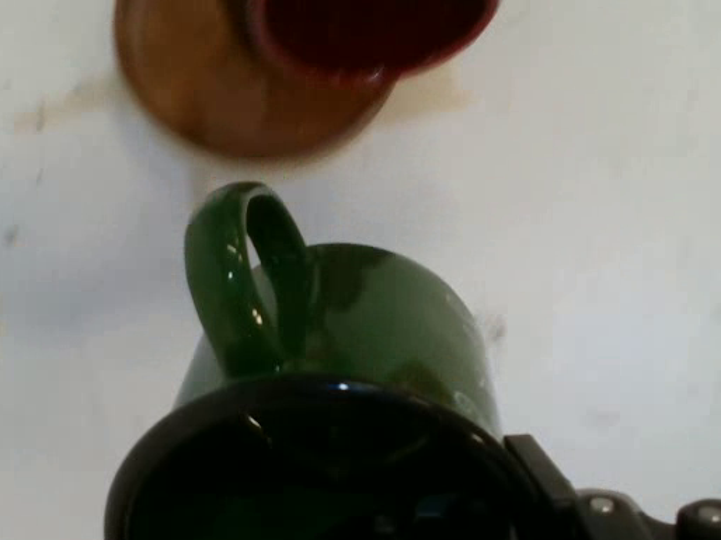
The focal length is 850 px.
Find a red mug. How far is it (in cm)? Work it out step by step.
Pixel: (373, 31)
Endpoints: (255, 43), (469, 43)
Apparent span = 469 - 255 = 214 px
True span: about 9.3 cm
Distance = focal length * true span / apparent span = 850 * 9.3 / 214 = 36.9 cm
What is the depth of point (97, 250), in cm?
43.3
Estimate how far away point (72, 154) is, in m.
0.443
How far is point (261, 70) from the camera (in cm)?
41.7
